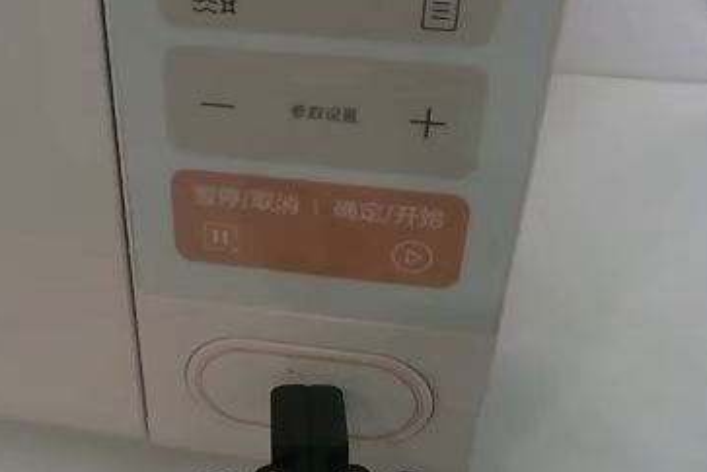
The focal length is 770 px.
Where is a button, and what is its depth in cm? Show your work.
Position in the image: (371, 116)
Edges: (167, 99), (479, 124)
Size in pixels = √((479 − 167)² + (124 − 99)²) = 313 px
Physical size ≈ 5.7 cm
Depth = focal length × physical size ÷ size in pixels = 770 × 5.7 ÷ 313 = 14.0 cm
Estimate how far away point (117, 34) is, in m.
0.139
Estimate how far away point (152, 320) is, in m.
0.173
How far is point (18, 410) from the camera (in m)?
0.199
